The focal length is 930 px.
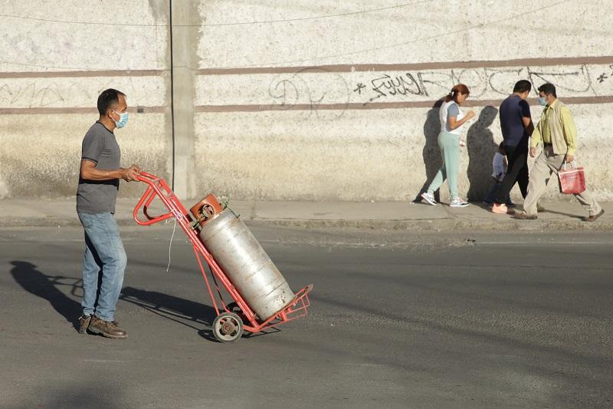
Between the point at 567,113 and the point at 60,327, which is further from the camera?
the point at 567,113

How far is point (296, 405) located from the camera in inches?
217

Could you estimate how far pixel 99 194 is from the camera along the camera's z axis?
691 cm

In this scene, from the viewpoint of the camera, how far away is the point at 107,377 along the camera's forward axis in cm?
605

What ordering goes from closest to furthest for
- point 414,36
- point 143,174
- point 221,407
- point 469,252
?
point 221,407, point 143,174, point 469,252, point 414,36

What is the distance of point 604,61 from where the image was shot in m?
13.9

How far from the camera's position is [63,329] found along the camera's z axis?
23.9 ft

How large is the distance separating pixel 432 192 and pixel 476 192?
942mm

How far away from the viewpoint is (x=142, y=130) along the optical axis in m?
14.7

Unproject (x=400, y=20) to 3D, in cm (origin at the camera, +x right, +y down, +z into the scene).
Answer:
(143, -280, 1416)

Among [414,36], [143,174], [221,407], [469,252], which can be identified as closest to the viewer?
[221,407]

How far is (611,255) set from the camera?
10.2 metres

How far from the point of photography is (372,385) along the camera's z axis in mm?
5887

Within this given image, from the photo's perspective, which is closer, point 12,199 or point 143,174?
point 143,174

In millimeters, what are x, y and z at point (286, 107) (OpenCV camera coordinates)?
(-316, -1513, 14461)

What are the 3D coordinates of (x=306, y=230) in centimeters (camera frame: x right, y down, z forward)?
(1, 35, 1234)

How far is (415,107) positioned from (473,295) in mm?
6315

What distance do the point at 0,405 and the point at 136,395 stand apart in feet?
2.61

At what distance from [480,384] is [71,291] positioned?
4325 millimetres

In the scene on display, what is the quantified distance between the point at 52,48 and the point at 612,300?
9.95 m

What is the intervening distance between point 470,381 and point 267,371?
1330mm

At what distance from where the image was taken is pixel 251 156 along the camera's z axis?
1457cm

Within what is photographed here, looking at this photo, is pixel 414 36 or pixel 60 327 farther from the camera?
pixel 414 36
